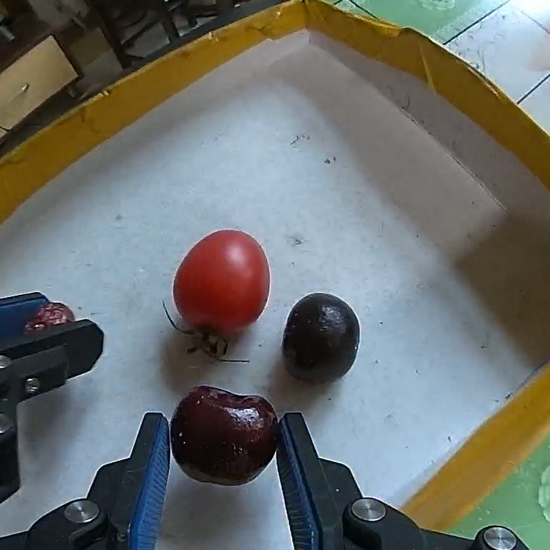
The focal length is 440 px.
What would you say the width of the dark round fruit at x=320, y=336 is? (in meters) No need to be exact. 0.02
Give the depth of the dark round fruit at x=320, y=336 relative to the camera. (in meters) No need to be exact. 0.13
